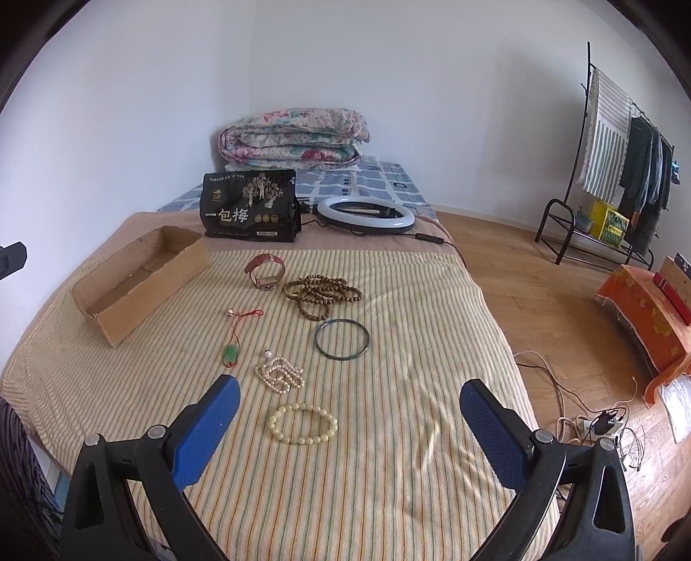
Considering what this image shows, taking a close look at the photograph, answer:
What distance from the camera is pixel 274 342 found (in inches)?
13.11

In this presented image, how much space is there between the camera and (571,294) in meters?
1.083

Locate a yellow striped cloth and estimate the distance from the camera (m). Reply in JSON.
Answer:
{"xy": [389, 432], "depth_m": 0.246}

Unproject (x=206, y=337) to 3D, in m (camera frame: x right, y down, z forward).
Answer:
(-0.191, 0.051, 0.323)

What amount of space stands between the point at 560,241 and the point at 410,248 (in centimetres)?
194.8

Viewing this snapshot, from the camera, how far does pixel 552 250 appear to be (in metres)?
1.483

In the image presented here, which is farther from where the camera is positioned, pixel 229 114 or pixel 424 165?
pixel 424 165

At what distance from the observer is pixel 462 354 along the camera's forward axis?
0.331m

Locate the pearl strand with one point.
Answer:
(280, 374)

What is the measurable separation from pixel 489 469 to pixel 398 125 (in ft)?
5.786

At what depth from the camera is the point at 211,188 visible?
512mm

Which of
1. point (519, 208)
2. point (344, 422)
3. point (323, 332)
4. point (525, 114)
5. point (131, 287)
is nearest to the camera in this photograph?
point (344, 422)

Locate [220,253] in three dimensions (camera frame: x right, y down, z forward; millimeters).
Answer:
(-256, -93, 489)

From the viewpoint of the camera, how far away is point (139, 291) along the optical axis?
30.6 cm

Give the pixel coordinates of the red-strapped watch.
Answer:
(264,270)

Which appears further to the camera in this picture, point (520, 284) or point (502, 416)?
point (520, 284)

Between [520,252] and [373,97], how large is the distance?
1.335m

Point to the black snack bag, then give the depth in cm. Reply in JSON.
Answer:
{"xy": [251, 205], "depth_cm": 52.3}

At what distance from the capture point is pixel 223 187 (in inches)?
20.13

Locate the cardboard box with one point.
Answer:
(108,319)

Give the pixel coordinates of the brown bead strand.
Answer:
(322, 294)

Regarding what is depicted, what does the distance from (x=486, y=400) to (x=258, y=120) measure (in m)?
1.369

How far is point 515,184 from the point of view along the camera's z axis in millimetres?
1542
